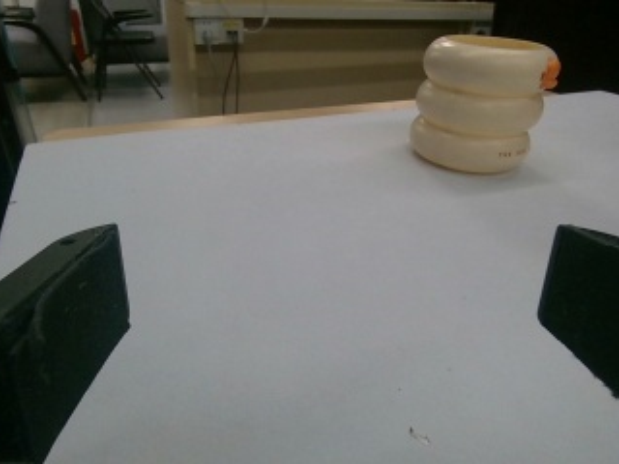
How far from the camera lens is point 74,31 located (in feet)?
10.753

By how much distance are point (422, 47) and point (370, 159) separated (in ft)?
4.947

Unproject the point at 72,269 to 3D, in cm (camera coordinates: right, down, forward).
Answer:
(-4.1, 0.7, 7.0)

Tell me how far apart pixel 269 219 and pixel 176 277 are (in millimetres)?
81

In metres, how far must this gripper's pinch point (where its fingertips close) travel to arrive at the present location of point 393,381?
0.093

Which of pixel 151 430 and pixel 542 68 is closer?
pixel 151 430

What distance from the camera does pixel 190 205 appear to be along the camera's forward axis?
29.0 centimetres

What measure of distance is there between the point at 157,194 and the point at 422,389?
0.223 meters

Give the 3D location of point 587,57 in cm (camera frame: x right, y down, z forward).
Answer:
(70.2, -44.4, 109.3)

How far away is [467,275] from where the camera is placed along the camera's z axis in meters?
0.243

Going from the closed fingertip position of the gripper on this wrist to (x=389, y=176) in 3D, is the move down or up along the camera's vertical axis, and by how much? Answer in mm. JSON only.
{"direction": "up", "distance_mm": 48}

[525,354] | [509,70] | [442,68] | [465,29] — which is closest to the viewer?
[525,354]

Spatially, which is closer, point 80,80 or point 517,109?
point 517,109

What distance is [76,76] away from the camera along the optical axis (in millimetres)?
3098

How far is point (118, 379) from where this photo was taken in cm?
16.4

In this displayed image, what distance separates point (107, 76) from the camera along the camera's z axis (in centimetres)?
355.1

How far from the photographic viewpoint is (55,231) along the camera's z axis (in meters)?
0.252

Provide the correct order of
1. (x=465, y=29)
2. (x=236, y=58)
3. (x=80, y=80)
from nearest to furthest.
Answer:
1. (x=236, y=58)
2. (x=465, y=29)
3. (x=80, y=80)

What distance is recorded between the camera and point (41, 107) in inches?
110.23

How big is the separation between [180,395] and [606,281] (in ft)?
0.470

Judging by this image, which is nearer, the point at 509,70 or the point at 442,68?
the point at 509,70

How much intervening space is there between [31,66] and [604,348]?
3489 mm

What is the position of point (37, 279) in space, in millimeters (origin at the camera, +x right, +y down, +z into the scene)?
(-43, 8, 64)

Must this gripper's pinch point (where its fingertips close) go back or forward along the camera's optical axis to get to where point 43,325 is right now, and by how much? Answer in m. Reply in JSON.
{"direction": "back", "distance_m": 0.050}

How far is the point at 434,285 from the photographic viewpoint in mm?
234

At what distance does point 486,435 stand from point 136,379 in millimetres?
136

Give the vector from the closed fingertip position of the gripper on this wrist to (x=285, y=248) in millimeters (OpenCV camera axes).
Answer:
(-19, 8, 142)
